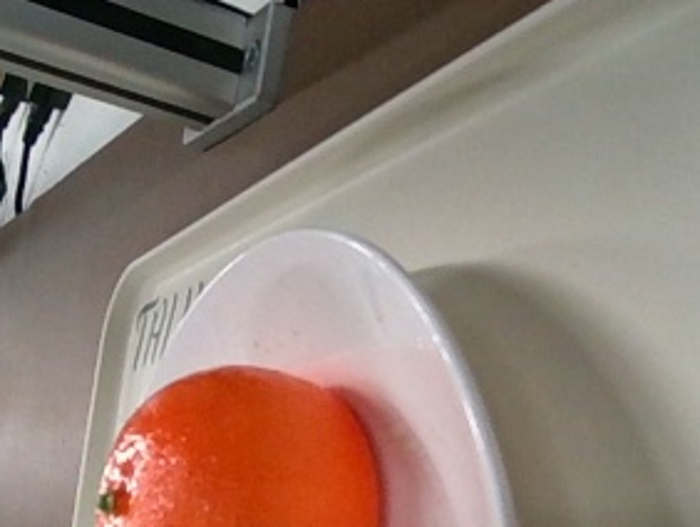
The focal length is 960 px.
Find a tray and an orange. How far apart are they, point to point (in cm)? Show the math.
Tray: pixel (626, 197), depth: about 19.0 cm
Orange: pixel (239, 495), depth: about 20.4 cm
Gap across the image: about 9.9 cm
Depth gap = 20.4 - 19.0 = 1.4 cm
Distance = sqrt(gap across the image^2 + depth gap^2) = sqrt(9.9^2 + 1.4^2) = 10.0 cm
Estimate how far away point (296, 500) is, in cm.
20.7
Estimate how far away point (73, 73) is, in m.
0.357
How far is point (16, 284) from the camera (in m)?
0.759
